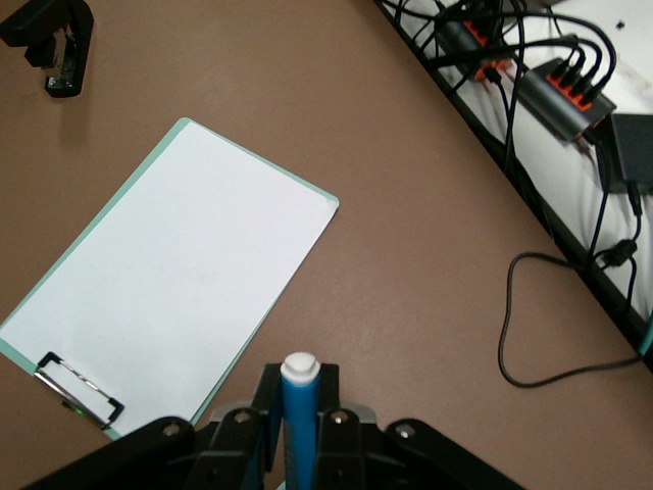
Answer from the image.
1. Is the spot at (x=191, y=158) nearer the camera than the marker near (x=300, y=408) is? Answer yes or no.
No
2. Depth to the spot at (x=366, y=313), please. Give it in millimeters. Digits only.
382
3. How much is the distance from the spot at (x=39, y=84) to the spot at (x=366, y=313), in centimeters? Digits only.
49.7
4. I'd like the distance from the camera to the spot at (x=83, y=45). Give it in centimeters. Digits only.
50.0
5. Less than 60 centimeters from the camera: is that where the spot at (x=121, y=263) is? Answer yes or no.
Yes
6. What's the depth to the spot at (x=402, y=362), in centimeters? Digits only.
36.6
